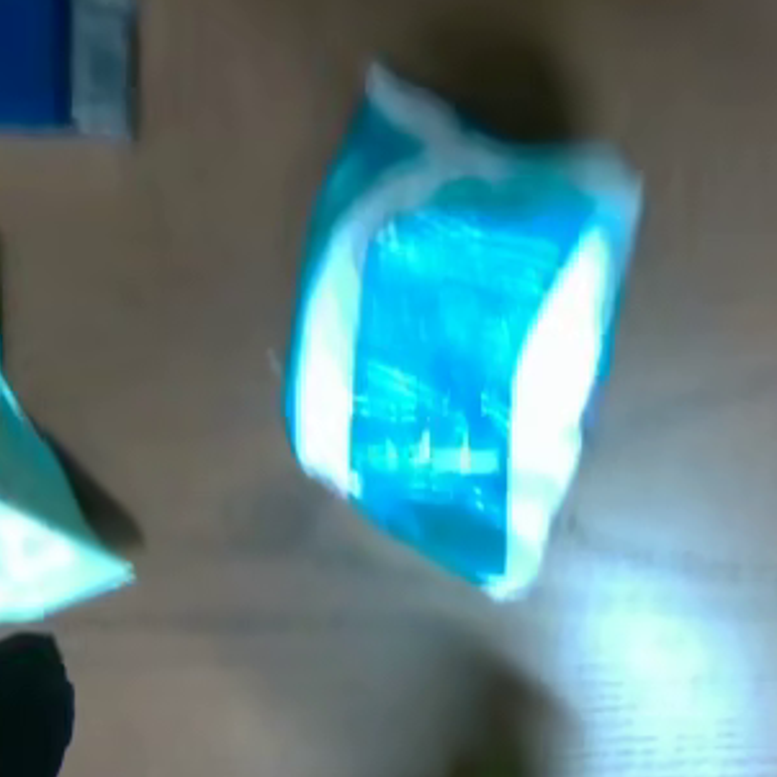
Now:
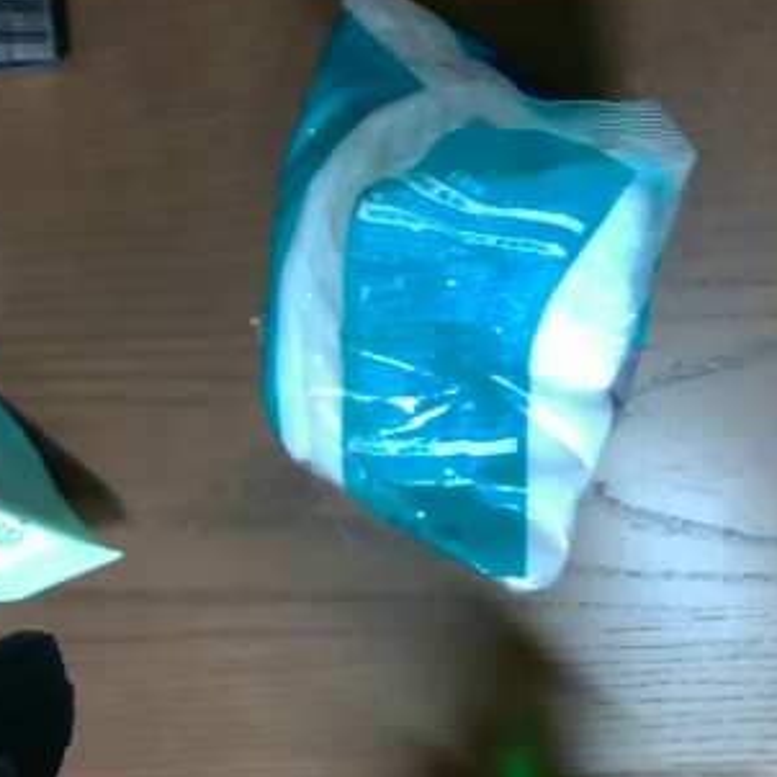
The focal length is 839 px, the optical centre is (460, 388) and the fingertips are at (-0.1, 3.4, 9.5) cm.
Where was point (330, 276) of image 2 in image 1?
[350, 302]
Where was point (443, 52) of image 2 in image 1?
[444, 123]
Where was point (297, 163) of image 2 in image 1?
[322, 214]
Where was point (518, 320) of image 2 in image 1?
[502, 345]
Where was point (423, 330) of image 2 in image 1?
[423, 352]
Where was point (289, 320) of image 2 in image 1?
[310, 344]
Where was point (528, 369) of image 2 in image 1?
[511, 385]
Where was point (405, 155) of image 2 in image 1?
[412, 204]
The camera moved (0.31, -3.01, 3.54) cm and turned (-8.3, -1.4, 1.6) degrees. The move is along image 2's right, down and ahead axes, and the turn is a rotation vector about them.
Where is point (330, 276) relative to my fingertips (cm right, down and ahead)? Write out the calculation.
Match in image 1: (350, 302)
Lens distortion: small
With the camera's turn undone = (350, 302) rotated by (8.3, 1.4, -1.6) degrees = (364, 180)
Parallax in y = 180 − 276 = -96 px
Pixels from centre = 180 − 388 = -208 px
Depth = (focal length × move down − pixels from centre × move ahead) / parallax = (839 × (-3.01) − (-208) × 3.54) / (-96) = (-2525.39 − (-736.32)) / (-96) = -1789.07 / (-96) = 18.6 cm
Right of the camera = (x − centre x) × depth / focal length = (330 − 460) × 18.6 / 839 = -2.9 cm
Down from the camera = (y − centre y) × depth / focal length = (276 − 388) × 18.6 / 839 = -2.5 cm
Offset = (right, down, depth) − fingertips = (-2.9, -2.5, 18.6) − (-0.1, 3.4, 9.5) = (-2.8, -5.9, 9.1) cm
If I closed now, would that point be between the fingertips? no
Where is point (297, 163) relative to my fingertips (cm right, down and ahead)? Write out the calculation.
Match in image 1: (322, 214)
Lens distortion: small
With the camera's turn undone = (322, 214) rotated by (8.3, 1.4, -1.6) degrees = (331, 87)
Parallax in y = 87 − 163 = -76 px
Pixels from centre = 87 − 388 = -301 px
Depth = (focal length × move down − pixels from centre × move ahead) / parallax = (839 × (-3.01) − (-301) × 3.54) / (-76) = (-2525.39 − (-1065.54)) / (-76) = -1459.85 / (-76) = 19.2 cm
Right of the camera = (x − centre x) × depth / focal length = (297 − 460) × 19.2 / 839 = -3.7 cm
Down from the camera = (y − centre y) × depth / focal length = (163 − 388) × 19.2 / 839 = -5.1 cm
Offset = (right, down, depth) − fingertips = (-3.7, -5.1, 19.2) − (-0.1, 3.4, 9.5) = (-3.6, -8.5, 9.7) cm
If I closed now, would that point be between the fingertips? no
